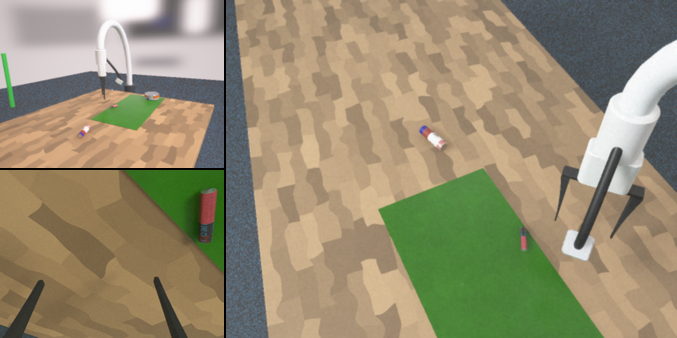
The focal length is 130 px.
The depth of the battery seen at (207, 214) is 10 cm.
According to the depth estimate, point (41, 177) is 10 cm from the camera.
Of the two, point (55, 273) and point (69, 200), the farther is point (55, 273).
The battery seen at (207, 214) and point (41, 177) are 13 cm apart.
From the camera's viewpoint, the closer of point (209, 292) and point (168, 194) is point (168, 194).
